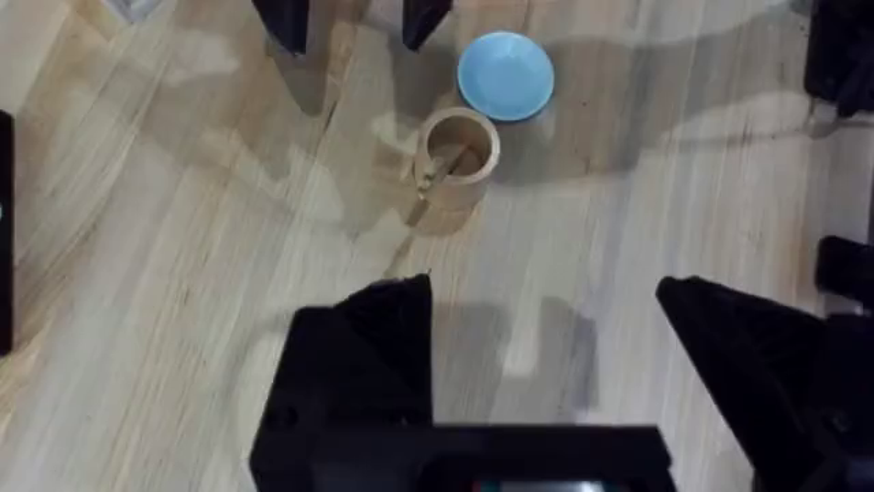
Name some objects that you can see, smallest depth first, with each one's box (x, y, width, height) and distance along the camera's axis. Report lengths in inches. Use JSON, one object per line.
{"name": "wooden cup", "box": [414, 108, 86, 102], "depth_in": 15.1}
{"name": "light blue plate", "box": [457, 31, 97, 91], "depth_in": 16.1}

